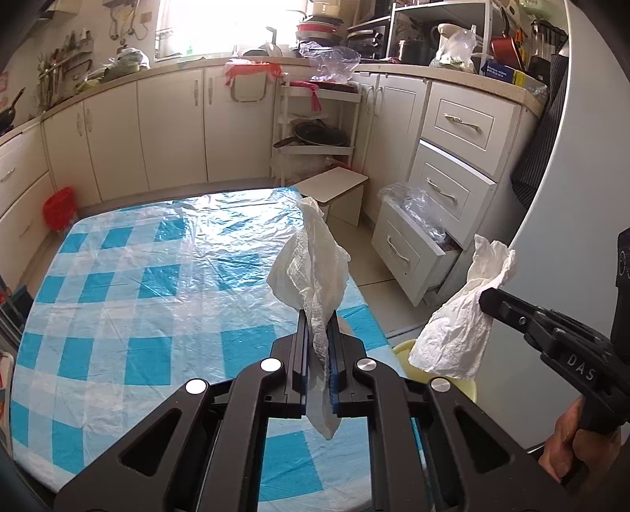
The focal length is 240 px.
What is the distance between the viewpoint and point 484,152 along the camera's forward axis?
466mm

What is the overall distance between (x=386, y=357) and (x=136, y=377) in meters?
0.247

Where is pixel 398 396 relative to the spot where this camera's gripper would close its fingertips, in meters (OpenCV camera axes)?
(0.026, 0.007, -0.070)

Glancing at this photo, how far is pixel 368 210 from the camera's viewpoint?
1087 millimetres

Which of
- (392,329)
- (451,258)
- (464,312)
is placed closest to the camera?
(464,312)

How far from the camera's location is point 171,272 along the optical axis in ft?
0.904

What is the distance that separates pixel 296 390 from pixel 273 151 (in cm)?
131.6

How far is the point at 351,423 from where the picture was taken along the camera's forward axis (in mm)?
163

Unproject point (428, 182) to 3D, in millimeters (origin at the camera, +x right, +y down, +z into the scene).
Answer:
(361, -230, 672)

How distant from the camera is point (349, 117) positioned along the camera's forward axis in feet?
3.545

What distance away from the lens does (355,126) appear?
105.1 centimetres

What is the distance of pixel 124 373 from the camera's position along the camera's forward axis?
0.163 meters

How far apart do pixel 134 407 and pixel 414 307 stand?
2.827ft

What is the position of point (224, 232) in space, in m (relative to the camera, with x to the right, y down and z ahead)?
(-0.134, -0.036, 0.348)

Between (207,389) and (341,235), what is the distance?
1.059 meters

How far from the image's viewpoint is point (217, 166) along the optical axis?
3.925 ft

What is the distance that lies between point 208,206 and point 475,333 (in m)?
0.419

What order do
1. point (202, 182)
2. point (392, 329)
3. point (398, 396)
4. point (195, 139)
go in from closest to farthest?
point (398, 396)
point (392, 329)
point (195, 139)
point (202, 182)

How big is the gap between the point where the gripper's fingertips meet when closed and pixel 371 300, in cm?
73.8

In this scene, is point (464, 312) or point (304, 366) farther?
point (464, 312)

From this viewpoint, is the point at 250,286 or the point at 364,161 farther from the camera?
the point at 364,161

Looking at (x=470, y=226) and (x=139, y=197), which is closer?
(x=470, y=226)

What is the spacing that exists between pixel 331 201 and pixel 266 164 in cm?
64.2

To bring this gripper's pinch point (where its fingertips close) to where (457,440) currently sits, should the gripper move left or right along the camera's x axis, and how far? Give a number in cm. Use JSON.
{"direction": "right", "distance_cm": 3.7}

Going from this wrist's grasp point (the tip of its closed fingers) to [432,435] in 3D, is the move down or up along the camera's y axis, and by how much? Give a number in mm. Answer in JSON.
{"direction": "down", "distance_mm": 17}

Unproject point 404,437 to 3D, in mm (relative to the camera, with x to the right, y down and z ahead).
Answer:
(23, 46, 45)

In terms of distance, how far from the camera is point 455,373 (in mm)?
135
